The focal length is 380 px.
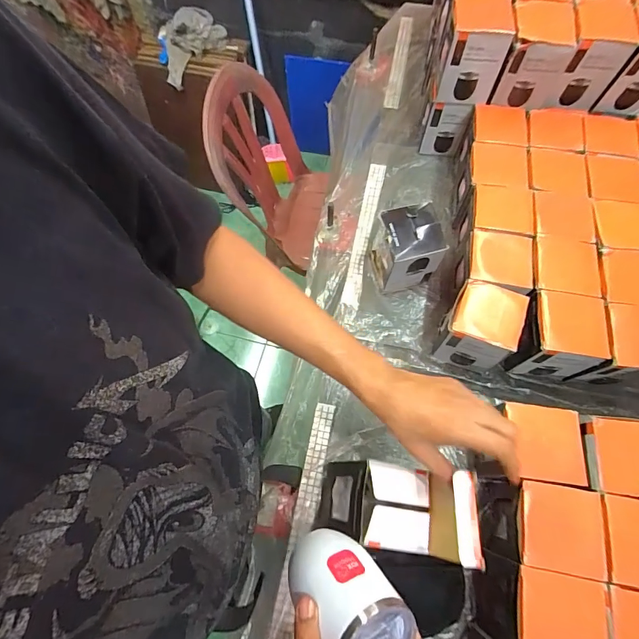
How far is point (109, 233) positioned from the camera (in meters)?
0.207

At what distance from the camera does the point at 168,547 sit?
279 millimetres

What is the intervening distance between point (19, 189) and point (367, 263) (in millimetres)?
588

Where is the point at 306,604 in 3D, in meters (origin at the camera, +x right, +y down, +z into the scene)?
(-0.011, 0.242, 0.326)

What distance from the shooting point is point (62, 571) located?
0.202 m

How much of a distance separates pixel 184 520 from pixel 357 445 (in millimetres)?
358

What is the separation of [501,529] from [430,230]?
0.428 metres

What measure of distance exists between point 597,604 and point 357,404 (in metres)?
0.358

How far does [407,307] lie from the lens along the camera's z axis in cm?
68.1

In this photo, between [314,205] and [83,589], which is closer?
[83,589]

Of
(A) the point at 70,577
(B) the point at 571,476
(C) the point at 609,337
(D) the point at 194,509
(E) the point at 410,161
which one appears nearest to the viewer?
(A) the point at 70,577

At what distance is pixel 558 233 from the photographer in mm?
581

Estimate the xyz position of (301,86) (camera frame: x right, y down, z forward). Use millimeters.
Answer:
(-77, -999, 1643)

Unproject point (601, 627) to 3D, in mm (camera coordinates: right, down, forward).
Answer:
(300, 328, 408)

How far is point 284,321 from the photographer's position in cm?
39.8

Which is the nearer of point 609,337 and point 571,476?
point 571,476

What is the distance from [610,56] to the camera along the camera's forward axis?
0.598 m

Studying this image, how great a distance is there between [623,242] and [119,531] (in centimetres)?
72.1

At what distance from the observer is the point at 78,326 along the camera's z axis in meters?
0.184

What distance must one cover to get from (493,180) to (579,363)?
12.33 inches

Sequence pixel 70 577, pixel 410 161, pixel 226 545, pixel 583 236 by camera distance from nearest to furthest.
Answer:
1. pixel 70 577
2. pixel 226 545
3. pixel 583 236
4. pixel 410 161

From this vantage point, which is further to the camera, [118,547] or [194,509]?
[194,509]

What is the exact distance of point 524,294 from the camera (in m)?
0.555
